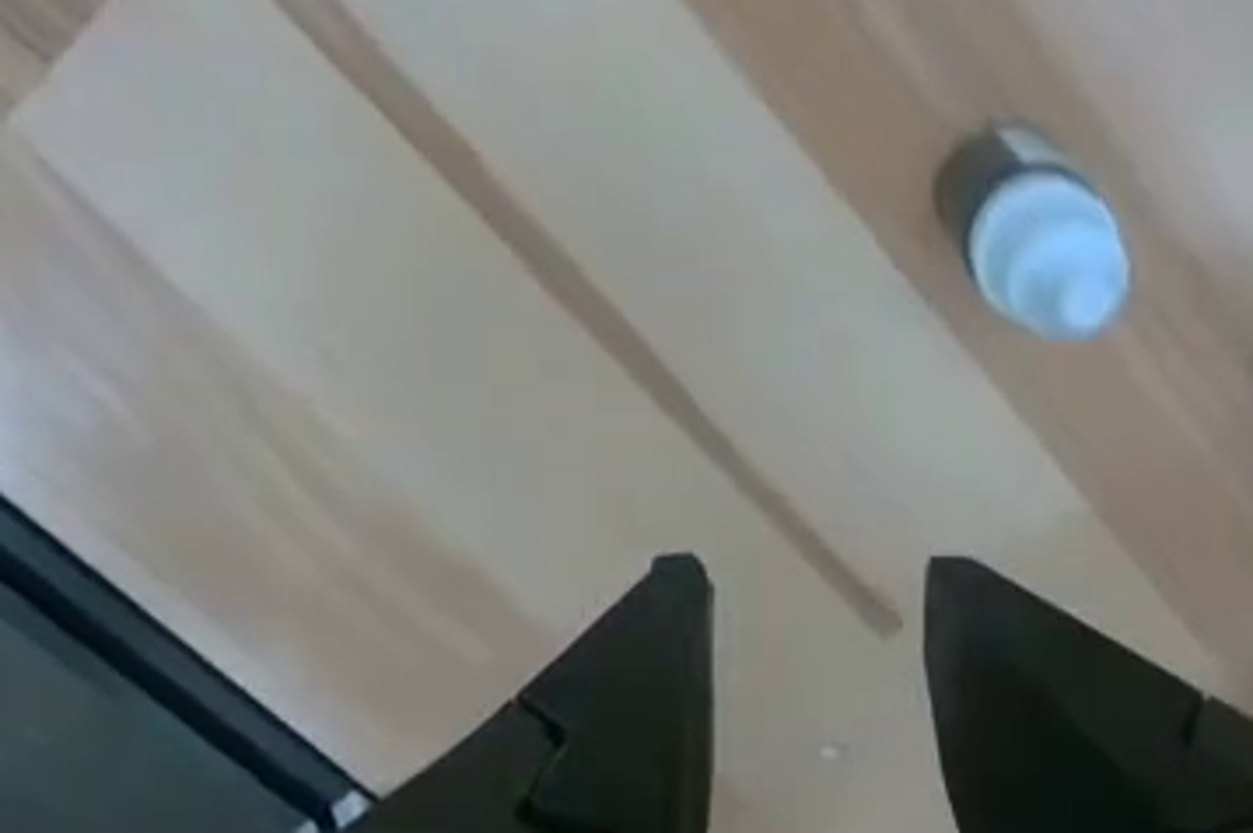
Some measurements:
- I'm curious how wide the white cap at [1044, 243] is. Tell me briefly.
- Close to 2.1 cm.
